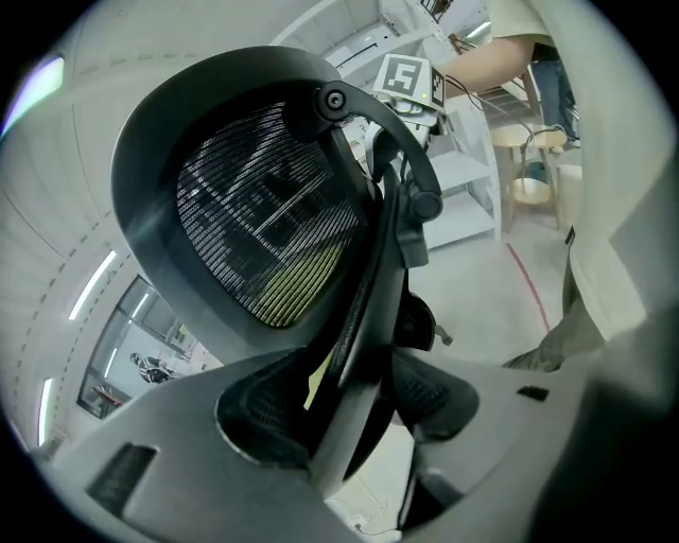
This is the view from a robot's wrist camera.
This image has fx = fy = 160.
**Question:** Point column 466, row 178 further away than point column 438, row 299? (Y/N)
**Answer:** N.

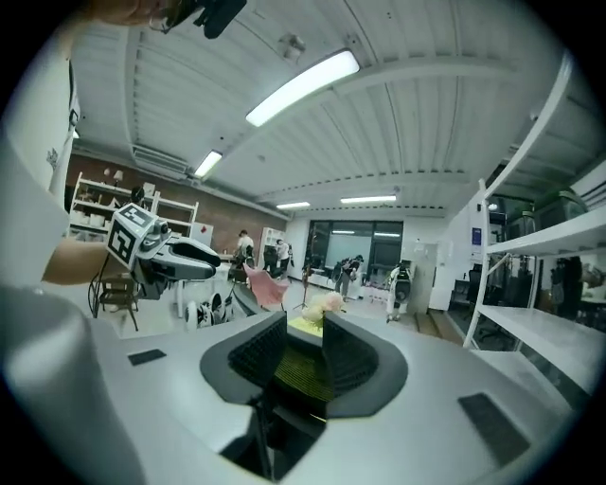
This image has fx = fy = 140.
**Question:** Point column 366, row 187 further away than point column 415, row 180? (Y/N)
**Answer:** Y.

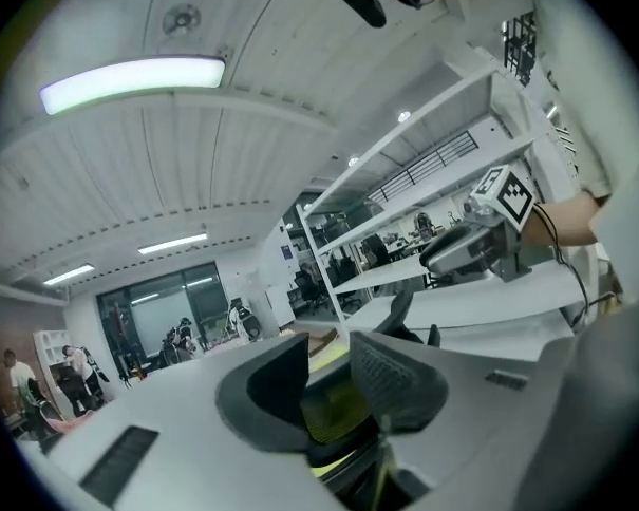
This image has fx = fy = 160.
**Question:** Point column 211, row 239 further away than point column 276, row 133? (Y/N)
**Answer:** Y.

